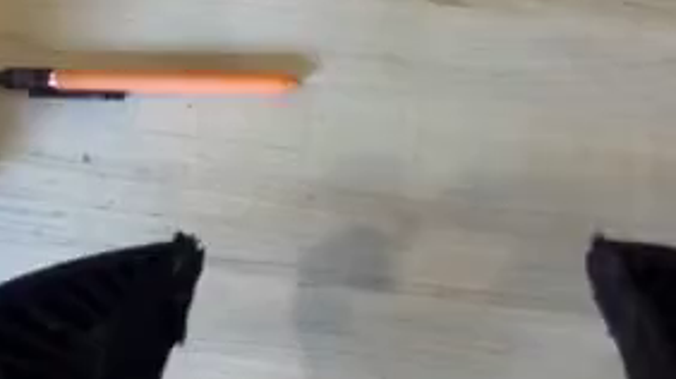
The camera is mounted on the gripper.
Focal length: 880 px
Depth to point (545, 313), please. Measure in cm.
39.9 cm
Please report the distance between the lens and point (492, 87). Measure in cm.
40.8 cm
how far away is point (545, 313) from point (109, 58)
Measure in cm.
23.7 cm
